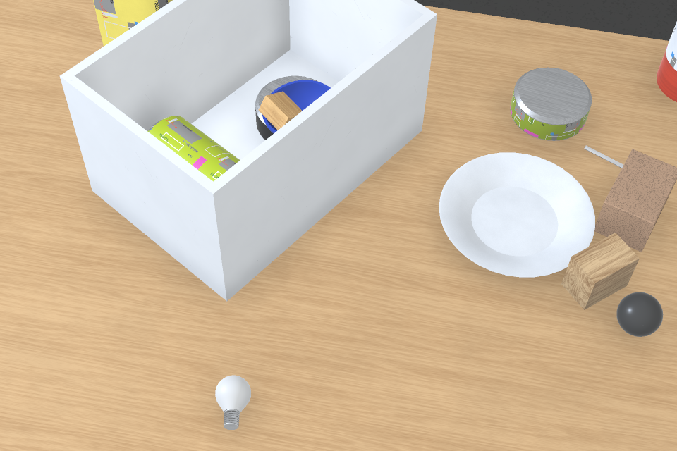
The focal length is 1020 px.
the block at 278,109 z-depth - 102.7 cm
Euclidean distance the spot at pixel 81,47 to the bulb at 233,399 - 50.7 cm
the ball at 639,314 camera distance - 94.1 cm
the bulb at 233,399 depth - 89.4 cm
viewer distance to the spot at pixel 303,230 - 102.9 cm
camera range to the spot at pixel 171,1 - 103.0 cm
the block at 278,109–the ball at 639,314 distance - 40.3 cm
